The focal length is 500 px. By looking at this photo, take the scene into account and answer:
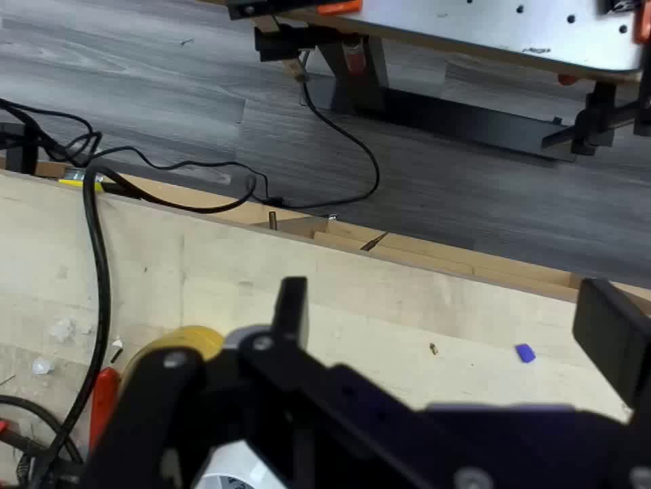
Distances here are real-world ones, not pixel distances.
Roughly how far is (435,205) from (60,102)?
103.6 cm

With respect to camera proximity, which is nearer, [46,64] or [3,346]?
[3,346]

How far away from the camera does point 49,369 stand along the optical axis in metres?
0.416

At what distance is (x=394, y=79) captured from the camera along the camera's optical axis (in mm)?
1224

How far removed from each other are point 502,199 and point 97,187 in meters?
1.015

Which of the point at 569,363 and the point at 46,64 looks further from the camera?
the point at 46,64

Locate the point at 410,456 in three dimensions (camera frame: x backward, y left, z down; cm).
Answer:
(-7.3, -1.3, 3.1)

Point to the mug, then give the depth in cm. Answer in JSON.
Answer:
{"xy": [238, 464], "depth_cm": 32.0}

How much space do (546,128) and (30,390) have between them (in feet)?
3.607

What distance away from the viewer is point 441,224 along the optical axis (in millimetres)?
1242

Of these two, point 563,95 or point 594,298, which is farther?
point 563,95

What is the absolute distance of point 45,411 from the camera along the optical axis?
41.7 cm

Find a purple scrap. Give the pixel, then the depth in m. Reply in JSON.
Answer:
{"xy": [525, 352], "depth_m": 0.355}

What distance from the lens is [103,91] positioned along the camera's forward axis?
1.355 m

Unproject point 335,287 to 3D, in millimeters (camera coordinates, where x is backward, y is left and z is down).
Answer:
(-376, -8, 33)

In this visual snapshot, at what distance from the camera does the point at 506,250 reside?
1.221 metres

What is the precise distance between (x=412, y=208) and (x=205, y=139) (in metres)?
0.567

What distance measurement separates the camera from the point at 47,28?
136.9cm

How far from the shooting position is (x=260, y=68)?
128.5 centimetres
